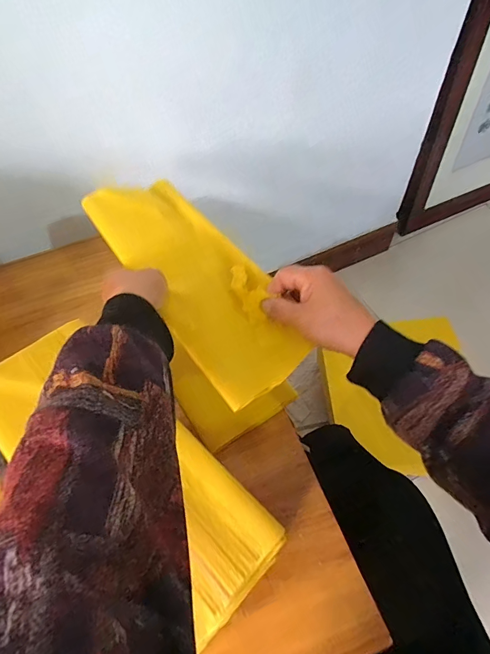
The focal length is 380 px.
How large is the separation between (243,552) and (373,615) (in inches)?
6.55

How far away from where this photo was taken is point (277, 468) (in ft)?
1.435

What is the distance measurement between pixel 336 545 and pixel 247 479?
0.371ft

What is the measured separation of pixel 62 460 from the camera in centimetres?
19.6

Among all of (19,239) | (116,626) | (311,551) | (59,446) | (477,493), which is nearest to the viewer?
(116,626)

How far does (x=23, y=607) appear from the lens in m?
0.143

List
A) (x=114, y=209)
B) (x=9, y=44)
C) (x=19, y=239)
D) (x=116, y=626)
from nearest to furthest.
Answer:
(x=116, y=626) < (x=114, y=209) < (x=19, y=239) < (x=9, y=44)

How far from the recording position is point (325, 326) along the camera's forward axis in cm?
35.1

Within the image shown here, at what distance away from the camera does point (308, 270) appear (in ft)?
1.211

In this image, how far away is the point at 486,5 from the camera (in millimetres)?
774

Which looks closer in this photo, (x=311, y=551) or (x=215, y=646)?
(x=215, y=646)

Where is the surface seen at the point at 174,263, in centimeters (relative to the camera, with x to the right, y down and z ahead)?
(-7.9, -7.0, 42.9)

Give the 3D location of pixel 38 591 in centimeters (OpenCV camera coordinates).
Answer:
(-7.8, 10.0, 14.6)

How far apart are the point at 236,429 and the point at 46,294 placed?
0.390m

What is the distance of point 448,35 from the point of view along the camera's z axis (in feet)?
2.392

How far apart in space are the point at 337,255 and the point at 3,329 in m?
0.900

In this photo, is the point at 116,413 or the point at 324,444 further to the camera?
the point at 324,444

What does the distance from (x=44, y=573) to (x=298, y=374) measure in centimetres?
86.5

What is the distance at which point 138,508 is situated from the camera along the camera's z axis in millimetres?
192

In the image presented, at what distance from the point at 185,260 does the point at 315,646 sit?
1.315ft

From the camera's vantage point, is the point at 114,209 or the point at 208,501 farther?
the point at 114,209

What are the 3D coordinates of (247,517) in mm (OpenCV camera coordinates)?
(2, 159, 320)

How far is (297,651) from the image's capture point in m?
0.353
